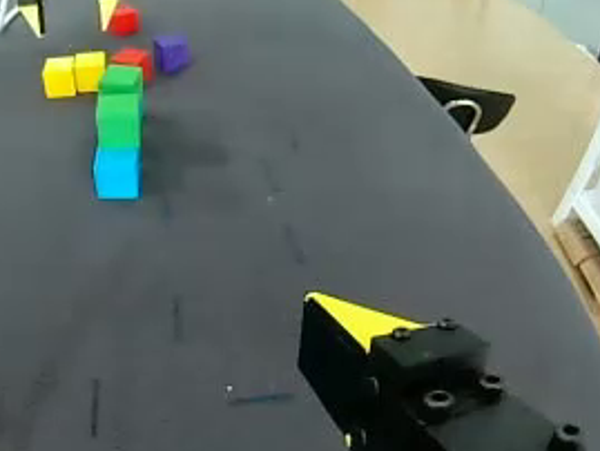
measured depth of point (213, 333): 0.266 m
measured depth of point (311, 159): 0.396 m
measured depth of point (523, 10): 3.476 m
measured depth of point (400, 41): 2.510 m
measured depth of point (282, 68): 0.504 m
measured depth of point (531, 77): 2.473 m
